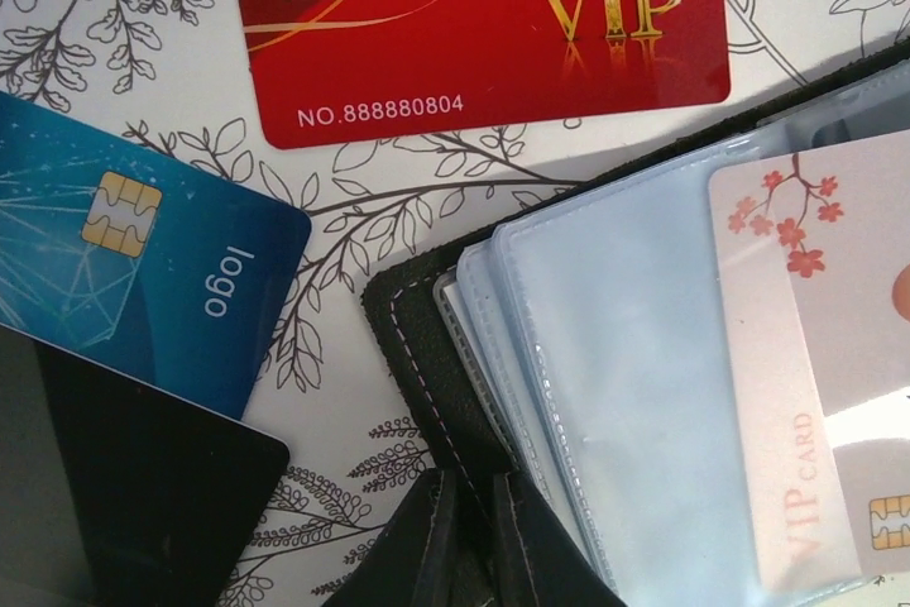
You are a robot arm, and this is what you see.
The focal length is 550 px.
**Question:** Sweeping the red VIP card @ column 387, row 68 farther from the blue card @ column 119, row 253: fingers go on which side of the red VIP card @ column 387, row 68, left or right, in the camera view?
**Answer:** Left.

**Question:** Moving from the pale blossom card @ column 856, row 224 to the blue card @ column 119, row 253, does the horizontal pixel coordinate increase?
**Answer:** No.

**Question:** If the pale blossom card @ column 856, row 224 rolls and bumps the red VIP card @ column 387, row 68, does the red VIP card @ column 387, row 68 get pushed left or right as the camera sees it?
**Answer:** Left.

